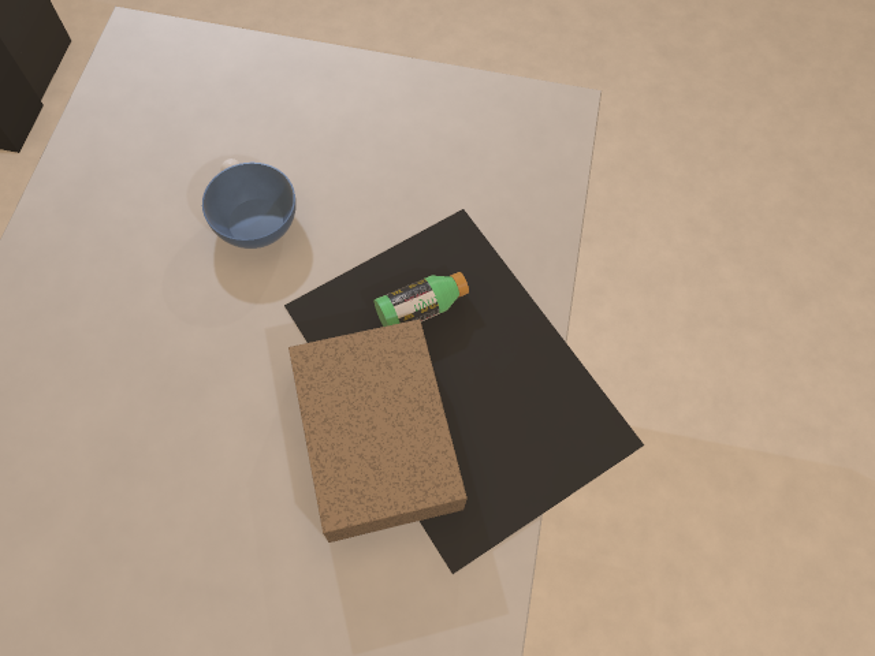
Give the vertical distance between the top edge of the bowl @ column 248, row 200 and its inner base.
5 centimetres
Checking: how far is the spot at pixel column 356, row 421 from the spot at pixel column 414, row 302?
17 centimetres
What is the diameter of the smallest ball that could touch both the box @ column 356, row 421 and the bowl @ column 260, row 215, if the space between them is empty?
16 centimetres
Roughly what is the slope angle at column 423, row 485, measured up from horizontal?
0°
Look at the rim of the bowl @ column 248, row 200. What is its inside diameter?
12 centimetres
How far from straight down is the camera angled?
24°
